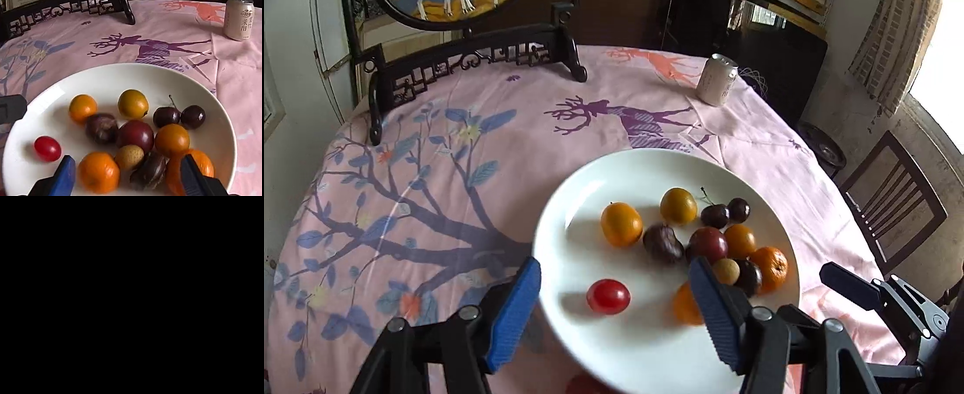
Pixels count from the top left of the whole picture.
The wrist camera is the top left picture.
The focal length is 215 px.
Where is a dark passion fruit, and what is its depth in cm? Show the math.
Location: (101, 128)
Edges: (101, 112), (101, 144)
Size in the image = 144 − 112 = 32 px
True size ≈ 3.7 cm
Distance = focal length × true size ÷ size in the image = 215 × 3.7 ÷ 32 = 24.9 cm
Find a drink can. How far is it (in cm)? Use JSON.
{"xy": [239, 18], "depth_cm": 37.1}
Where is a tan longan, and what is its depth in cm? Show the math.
Location: (129, 156)
Edges: (117, 163), (142, 150)
Size in the image = √((142 − 117)² + (163 − 150)²) = 28 px
True size ≈ 2.6 cm
Distance = focal length × true size ÷ size in the image = 215 × 2.6 ÷ 28 = 20.0 cm
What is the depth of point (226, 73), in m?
0.319
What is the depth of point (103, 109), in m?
0.284
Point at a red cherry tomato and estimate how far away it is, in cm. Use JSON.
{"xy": [47, 148], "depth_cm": 21.8}
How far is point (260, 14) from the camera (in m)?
0.505
